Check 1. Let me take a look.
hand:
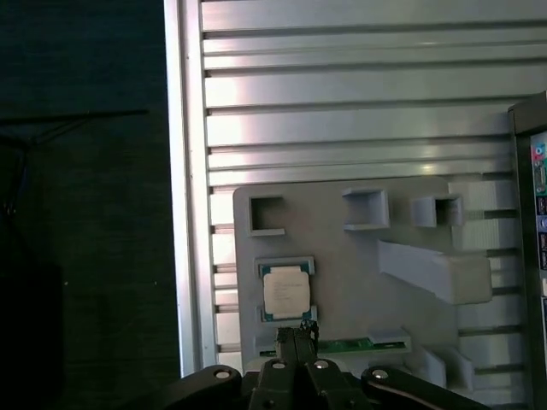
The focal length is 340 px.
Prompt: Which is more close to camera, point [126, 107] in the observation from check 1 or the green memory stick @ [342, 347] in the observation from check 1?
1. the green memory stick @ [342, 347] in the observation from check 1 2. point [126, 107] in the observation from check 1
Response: 1

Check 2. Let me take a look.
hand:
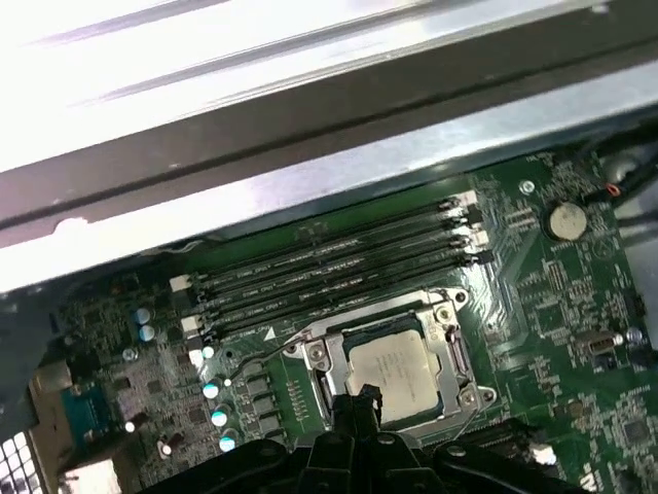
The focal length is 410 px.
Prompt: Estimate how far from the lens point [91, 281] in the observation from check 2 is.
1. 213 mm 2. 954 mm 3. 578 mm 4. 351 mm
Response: 1

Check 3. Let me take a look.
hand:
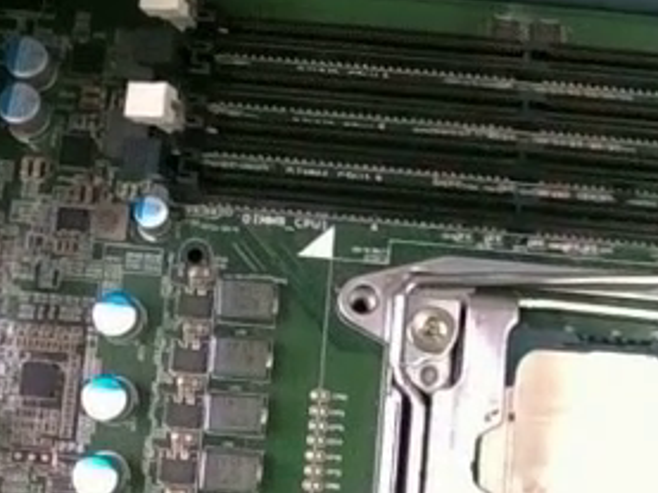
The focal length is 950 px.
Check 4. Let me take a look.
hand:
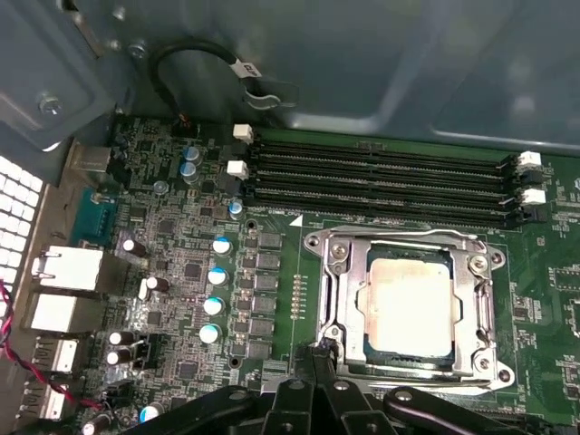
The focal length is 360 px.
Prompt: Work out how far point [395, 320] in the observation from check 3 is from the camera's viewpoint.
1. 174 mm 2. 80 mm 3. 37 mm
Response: 1

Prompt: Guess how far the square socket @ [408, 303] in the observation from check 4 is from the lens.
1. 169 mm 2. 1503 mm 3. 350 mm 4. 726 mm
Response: 1

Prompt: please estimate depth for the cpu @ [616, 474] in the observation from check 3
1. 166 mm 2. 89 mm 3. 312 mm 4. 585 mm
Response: 1

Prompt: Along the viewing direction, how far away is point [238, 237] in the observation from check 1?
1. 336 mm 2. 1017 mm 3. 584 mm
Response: 1

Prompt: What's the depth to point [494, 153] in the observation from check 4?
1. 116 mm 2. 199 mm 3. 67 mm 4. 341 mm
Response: 2

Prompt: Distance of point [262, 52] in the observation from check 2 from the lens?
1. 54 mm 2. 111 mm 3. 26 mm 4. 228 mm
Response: 4

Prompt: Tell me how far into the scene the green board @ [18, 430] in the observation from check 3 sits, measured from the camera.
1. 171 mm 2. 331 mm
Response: 1

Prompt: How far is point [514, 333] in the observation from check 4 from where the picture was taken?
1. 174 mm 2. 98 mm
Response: 1

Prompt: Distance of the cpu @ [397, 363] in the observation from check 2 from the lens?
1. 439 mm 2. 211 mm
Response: 2

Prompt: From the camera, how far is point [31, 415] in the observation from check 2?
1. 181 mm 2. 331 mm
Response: 1

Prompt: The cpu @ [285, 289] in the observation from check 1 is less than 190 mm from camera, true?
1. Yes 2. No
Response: 2

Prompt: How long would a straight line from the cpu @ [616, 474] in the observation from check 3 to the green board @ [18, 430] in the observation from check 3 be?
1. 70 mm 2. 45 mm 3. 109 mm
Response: 3

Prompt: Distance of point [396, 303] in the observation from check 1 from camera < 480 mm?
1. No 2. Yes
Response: 2

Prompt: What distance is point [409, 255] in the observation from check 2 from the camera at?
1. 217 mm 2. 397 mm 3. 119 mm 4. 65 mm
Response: 1

